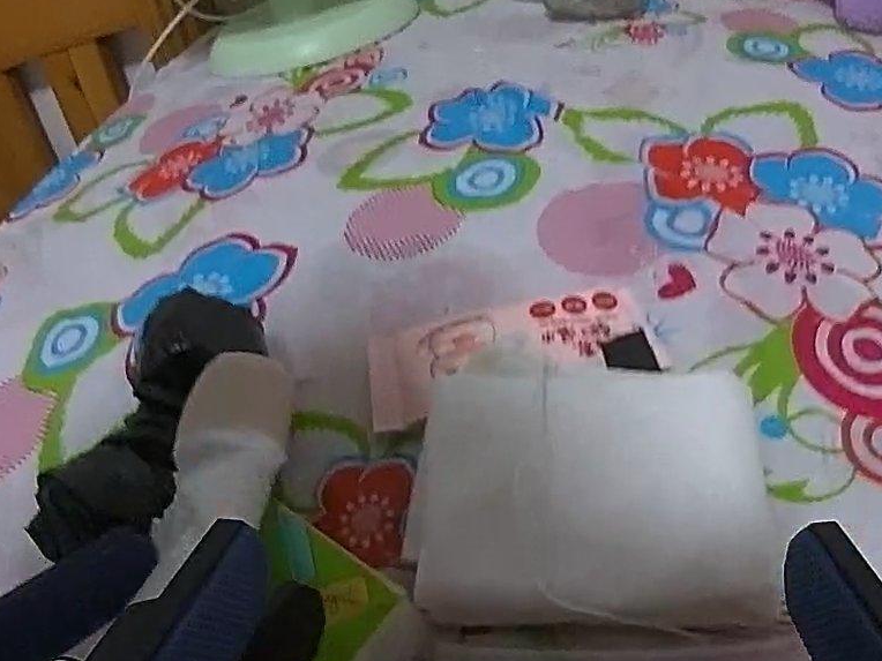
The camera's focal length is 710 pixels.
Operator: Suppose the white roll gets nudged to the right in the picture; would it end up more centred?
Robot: no
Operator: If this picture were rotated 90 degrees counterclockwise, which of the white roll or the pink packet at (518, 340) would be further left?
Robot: the pink packet
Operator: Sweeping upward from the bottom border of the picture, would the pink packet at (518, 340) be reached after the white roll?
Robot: yes
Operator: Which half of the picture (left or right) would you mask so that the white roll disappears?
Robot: right
